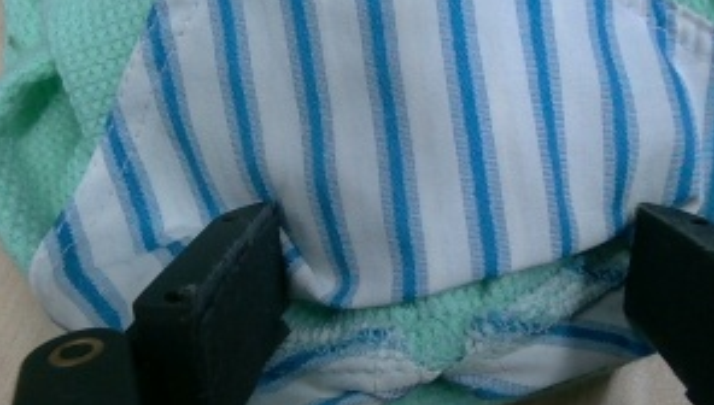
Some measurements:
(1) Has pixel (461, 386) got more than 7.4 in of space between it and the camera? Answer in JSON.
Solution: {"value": false}
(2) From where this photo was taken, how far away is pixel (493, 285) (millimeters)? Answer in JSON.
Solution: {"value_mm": 86}
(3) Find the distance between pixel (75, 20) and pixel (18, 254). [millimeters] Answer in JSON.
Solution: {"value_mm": 42}
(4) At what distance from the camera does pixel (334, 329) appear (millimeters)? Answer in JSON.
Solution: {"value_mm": 88}
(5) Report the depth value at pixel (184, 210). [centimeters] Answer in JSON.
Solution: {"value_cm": 9.1}
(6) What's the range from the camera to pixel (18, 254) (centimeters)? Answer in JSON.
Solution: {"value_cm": 9.8}
